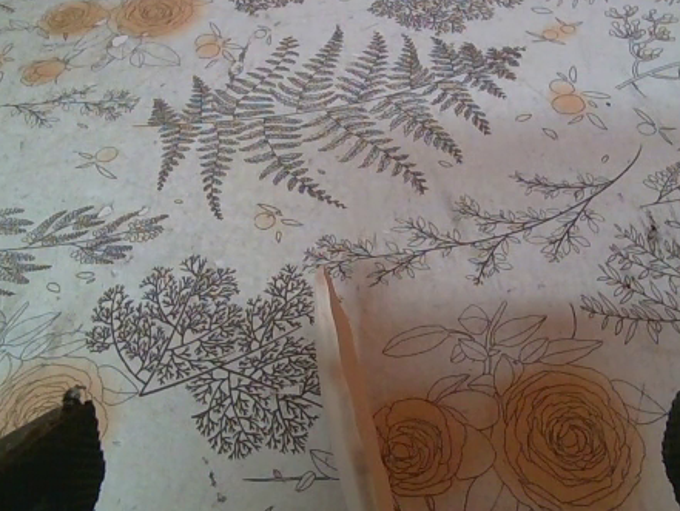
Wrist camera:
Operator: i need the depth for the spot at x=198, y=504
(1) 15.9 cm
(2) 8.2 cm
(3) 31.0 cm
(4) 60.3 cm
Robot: 1
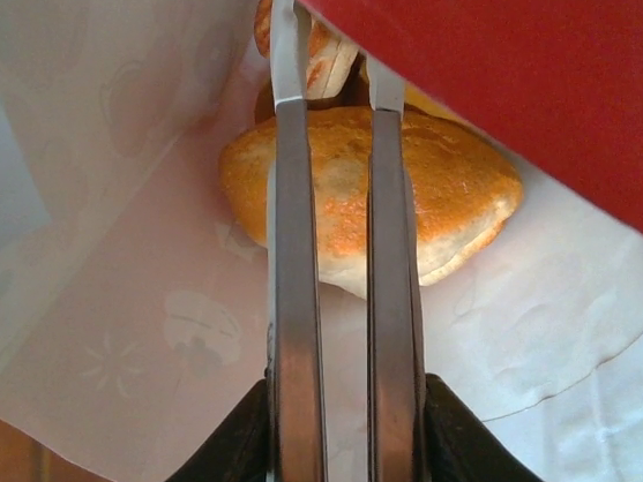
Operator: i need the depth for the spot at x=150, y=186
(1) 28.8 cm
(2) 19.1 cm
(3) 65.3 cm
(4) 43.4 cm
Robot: 2
